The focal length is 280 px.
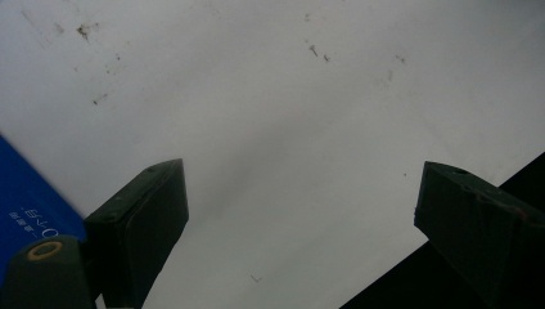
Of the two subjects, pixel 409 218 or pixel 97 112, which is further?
pixel 409 218

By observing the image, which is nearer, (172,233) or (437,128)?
(172,233)

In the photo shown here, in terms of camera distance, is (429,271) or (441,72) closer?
(441,72)

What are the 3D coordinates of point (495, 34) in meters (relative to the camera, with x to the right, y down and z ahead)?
(0.155, -0.083, 0.191)

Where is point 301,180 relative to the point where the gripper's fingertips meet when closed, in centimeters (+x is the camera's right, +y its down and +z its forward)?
(1.0, 1.2, 8.2)

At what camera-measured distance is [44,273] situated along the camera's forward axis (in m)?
0.056

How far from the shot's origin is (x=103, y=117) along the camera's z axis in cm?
17.9

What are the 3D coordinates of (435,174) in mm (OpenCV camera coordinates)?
(50, 6, 84)

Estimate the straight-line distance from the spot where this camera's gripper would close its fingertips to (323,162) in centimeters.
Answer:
8.5

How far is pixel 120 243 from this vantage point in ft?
0.204

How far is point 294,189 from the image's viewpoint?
7.67 inches

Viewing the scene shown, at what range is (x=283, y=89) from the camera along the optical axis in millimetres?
185

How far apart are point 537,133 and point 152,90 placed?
0.276m

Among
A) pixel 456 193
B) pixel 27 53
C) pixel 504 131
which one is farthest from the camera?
pixel 504 131

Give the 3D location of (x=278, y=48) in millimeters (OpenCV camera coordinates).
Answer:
(5, -69, 181)

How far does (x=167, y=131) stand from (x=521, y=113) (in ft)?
0.824

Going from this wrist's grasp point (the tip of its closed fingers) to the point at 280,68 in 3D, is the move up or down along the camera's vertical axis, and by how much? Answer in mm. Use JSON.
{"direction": "up", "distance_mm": 63}

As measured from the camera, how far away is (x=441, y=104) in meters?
0.195

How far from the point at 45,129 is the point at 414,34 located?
0.250 m

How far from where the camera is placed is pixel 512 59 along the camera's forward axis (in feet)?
0.639

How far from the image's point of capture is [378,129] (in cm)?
19.4

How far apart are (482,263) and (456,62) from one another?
172 millimetres

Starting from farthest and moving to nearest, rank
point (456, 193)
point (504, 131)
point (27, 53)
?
point (504, 131)
point (27, 53)
point (456, 193)

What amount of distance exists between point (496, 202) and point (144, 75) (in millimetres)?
185

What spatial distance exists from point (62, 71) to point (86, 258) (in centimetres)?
16.0

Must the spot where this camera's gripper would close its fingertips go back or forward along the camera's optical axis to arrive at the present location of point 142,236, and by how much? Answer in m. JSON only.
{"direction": "back", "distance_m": 0.043}

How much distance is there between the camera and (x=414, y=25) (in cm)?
18.6
